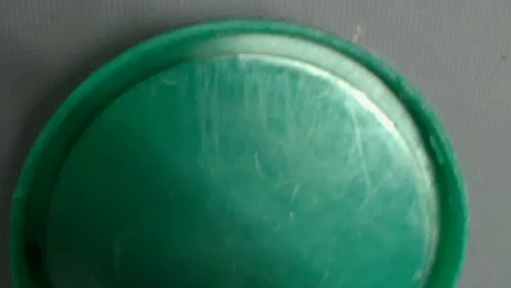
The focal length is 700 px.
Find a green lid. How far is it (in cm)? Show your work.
Pixel: (235, 211)
Edge pixels: (10, 243), (464, 190)
Size in the image = √((464 - 10)² + (243 - 190)²) = 457 px
Real size ≈ 8.8 cm
Depth = focal length × real size / size in the image = 700 × 8.8 / 457 = 13.5 cm
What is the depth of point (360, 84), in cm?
12.9
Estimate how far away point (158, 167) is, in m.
0.132
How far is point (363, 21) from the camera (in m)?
0.127
